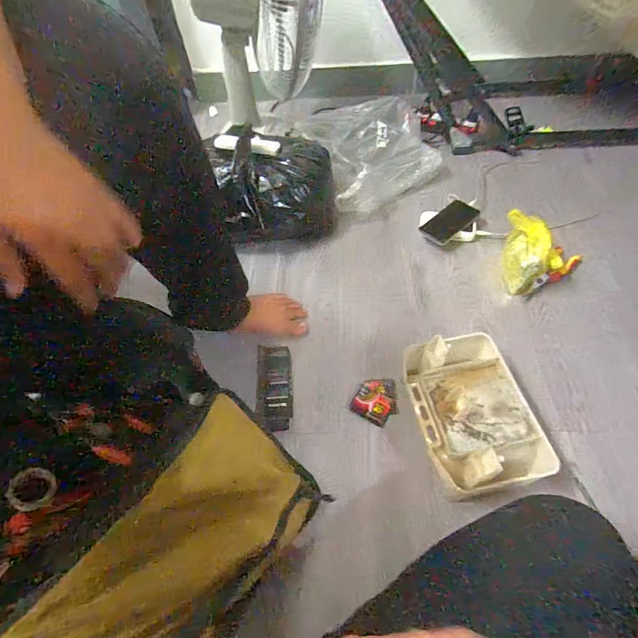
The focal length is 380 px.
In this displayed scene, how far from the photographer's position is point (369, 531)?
0.576 meters

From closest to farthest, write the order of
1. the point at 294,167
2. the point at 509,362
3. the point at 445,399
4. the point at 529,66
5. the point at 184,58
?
1. the point at 445,399
2. the point at 509,362
3. the point at 294,167
4. the point at 529,66
5. the point at 184,58

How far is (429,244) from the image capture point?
0.923 m

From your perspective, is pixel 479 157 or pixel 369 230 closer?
pixel 369 230

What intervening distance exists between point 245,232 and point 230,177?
0.123 meters

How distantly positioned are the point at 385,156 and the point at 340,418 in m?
0.733

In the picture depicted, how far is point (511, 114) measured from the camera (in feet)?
3.767

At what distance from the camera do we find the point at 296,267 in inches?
34.64

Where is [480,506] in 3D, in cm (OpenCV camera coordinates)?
(22.5, 26.1, 52.5)

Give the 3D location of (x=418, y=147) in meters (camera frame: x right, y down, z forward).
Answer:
(0.280, -0.484, 1.067)

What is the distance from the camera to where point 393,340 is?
2.474 ft

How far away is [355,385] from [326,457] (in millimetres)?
141

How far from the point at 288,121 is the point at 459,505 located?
1.100 m

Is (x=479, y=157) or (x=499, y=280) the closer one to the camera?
(x=499, y=280)

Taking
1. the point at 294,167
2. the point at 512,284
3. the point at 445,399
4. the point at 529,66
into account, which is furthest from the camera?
the point at 529,66

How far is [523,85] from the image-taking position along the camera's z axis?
1.121 m

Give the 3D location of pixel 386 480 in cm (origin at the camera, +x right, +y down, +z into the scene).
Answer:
(11.0, 26.4, 61.6)

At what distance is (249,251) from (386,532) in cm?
61.9

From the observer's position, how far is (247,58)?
3.434 ft

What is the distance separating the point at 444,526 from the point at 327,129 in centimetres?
102.9

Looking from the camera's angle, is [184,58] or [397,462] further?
[184,58]

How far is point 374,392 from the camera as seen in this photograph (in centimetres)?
69.4

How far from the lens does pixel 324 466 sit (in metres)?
0.630
